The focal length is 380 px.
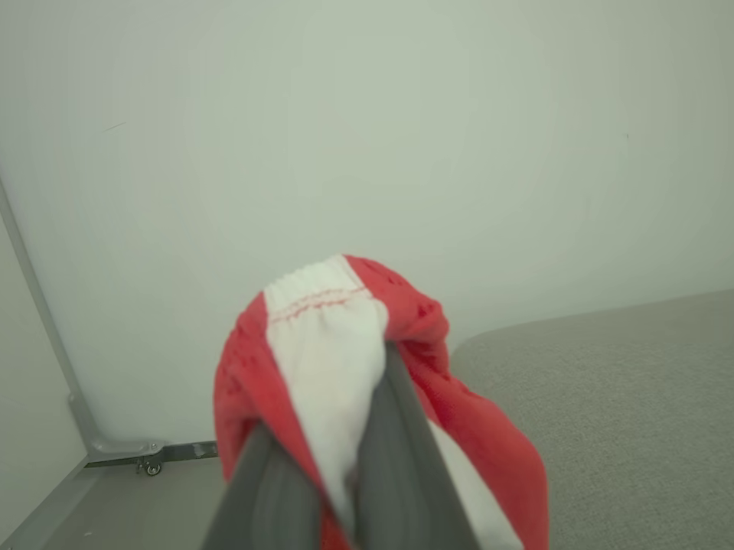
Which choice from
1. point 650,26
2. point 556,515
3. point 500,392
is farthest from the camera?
point 650,26

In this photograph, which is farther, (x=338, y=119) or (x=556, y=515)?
(x=338, y=119)

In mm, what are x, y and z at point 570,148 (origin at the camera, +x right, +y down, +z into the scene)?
(381, -236, 771)

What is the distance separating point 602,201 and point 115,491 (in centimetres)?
135.8

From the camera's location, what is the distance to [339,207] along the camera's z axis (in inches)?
32.17

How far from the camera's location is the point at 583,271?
32.85 inches

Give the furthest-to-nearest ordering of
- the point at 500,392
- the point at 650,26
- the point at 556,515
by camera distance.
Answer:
the point at 650,26 → the point at 500,392 → the point at 556,515

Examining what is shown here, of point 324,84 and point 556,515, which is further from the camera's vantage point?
point 324,84

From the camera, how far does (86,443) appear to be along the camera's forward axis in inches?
36.65

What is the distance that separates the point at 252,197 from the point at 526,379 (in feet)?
2.07

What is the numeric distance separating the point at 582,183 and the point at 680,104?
0.20 metres

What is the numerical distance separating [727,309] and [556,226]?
312 millimetres

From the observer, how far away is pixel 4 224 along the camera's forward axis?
84.1cm

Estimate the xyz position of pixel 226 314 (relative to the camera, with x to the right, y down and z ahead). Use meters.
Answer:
(-0.337, 0.093, 0.876)

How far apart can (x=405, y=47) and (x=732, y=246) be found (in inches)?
29.59

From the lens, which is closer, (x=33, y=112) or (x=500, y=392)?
(x=500, y=392)

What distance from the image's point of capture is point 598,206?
31.45 inches

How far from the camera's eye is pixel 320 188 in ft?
2.65

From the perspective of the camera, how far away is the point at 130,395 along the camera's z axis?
0.93 meters

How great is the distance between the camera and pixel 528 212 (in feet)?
2.65

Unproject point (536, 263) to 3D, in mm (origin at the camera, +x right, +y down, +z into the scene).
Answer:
(351, -22, 833)

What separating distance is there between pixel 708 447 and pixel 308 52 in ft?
2.68

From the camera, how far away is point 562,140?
0.77 m
